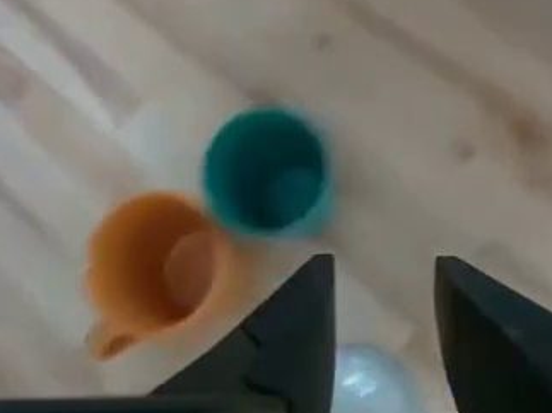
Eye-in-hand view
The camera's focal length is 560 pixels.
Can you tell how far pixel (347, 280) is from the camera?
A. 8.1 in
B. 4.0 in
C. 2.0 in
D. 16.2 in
D
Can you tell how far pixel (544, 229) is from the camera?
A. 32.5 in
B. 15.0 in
B
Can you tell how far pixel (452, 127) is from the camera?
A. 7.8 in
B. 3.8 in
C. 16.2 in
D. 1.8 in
C
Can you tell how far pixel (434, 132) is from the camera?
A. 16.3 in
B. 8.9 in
A
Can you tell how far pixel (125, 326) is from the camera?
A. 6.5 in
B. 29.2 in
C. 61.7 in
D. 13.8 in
D
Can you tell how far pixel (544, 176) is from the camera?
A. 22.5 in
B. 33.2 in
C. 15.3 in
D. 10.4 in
C
